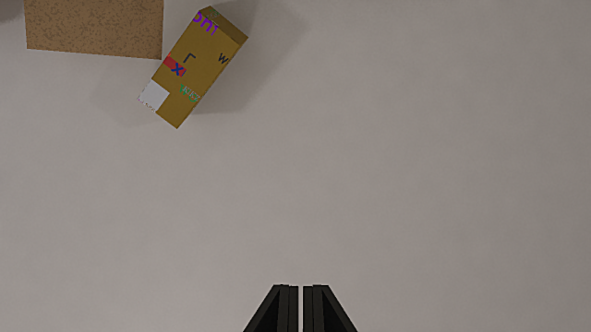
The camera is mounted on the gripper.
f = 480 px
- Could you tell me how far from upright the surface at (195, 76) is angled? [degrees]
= 90
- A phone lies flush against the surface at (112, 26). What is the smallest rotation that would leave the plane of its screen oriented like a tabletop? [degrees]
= 21
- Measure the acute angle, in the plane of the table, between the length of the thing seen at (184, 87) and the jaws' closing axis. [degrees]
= 51
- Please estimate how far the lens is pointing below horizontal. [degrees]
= 66
